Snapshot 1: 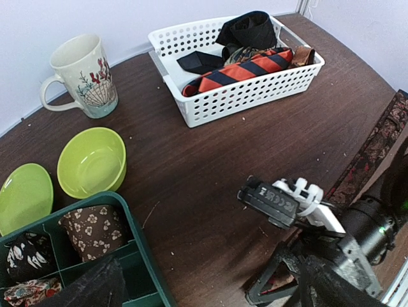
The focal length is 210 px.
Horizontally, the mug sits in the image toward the left.
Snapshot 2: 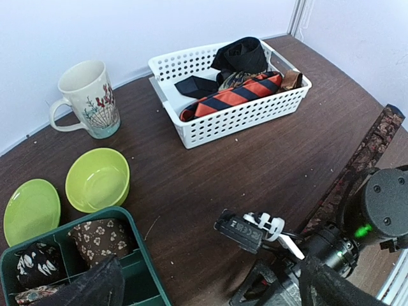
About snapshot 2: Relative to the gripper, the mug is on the left.
